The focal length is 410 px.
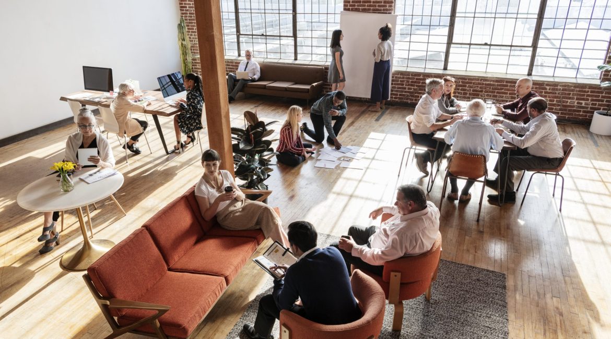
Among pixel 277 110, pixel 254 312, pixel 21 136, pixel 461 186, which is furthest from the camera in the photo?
pixel 277 110

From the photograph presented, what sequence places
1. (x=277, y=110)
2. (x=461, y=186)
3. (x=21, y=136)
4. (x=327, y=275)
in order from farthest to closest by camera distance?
(x=277, y=110)
(x=21, y=136)
(x=461, y=186)
(x=327, y=275)

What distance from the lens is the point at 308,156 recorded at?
6.73 metres

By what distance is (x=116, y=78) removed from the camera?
9.22 metres

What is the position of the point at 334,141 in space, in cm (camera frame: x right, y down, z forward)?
(50, -49, 696)

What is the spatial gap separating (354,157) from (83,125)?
3958 mm

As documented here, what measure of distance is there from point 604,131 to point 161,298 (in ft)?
27.1

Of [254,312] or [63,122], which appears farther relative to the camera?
[63,122]

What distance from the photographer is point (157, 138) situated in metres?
7.62

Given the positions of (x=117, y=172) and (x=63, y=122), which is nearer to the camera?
(x=117, y=172)

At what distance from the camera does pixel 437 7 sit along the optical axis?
8750mm

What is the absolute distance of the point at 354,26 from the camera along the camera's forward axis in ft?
29.8

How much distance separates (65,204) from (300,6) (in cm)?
795

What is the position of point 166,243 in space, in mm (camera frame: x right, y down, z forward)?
(-1153, 616, 3361)

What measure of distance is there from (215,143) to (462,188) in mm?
3429

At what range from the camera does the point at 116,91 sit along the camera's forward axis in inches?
295

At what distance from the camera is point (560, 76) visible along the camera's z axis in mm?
8391

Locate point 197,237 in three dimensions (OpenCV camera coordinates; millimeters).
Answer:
(-991, 626, 3730)

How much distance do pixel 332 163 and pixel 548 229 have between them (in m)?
3.06

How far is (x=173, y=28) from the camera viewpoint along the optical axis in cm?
1086

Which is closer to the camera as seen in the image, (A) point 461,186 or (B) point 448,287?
(B) point 448,287

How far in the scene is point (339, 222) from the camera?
189 inches

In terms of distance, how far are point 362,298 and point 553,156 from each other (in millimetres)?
3562
